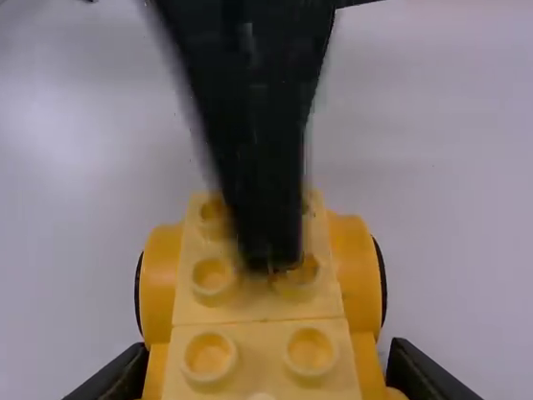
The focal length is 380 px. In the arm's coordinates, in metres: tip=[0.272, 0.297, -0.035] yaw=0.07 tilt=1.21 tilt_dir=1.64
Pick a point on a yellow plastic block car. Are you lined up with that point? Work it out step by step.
Yellow plastic block car: at (260, 373)
Spot straight below the gripper: (271, 363)
Error right in the picture ≈ -0.001 m
Error up in the picture ≈ -0.015 m
Picture right, in the arm's axes = (cos(yaw), sin(yaw)) = (cos(0.07), sin(0.07)) = (0.998, 0.070)
Picture up, in the arm's axes = (-sin(yaw), cos(yaw)) = (-0.070, 0.998)
Move = error right · picture right + error up · picture up = -0.001 · (0.998, 0.070) + (-0.015) · (-0.070, 0.998) = (0.000, -0.015) m
Goal = tip + move = (0.272, 0.297) + (0.000, -0.015) = (0.272, 0.282) m
Distance to move = √(0.000² + (-0.015)²) = 0.015 m
Lined up (within 0.02 m)? 0.015 < 0.02, so yes
